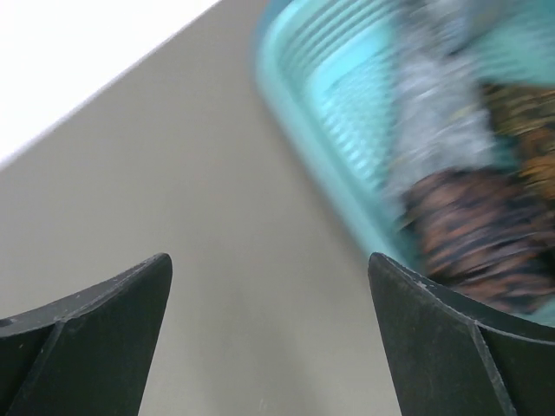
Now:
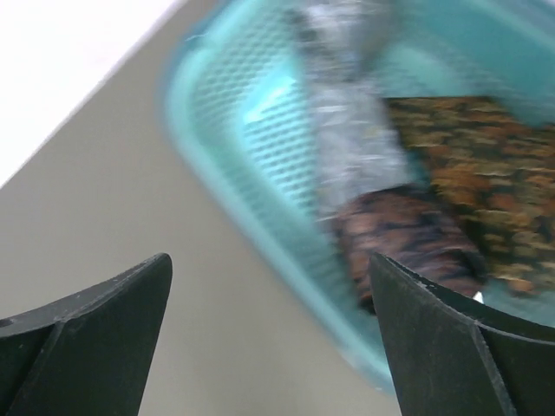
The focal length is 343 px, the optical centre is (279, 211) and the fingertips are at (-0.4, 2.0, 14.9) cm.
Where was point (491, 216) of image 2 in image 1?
out of view
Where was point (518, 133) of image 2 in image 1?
out of view
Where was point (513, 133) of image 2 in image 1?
out of view
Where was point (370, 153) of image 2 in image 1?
[456, 131]
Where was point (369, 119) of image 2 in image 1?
[461, 96]
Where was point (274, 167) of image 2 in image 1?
[347, 136]
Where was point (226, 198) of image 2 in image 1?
[305, 154]
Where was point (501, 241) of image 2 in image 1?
out of view
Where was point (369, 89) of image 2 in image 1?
[467, 67]
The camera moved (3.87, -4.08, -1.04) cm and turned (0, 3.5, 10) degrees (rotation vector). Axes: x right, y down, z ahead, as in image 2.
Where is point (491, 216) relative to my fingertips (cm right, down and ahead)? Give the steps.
Same point in image 1: out of view, so can't triangulate
Depth by eye ~ 26.7 cm
Right of the camera ~ 16.7 cm
Down from the camera ~ 0.3 cm
From the fingertips = (right, down, depth) - fingertips = (16.7, 0.3, 26.7) - (-0.4, 2.0, 14.9) = (17.1, -1.7, 11.8) cm
Is that point where the fingertips would close? no
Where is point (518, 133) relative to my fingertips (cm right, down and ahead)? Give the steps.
Same point in image 1: out of view, so can't triangulate
Depth by eye ~ 28.2 cm
Right of the camera ~ 19.9 cm
Down from the camera ~ -6.5 cm
From the fingertips = (right, down, depth) - fingertips = (19.9, -6.5, 28.2) - (-0.4, 2.0, 14.9) = (20.3, -8.5, 13.3) cm
Is that point where the fingertips would close? no
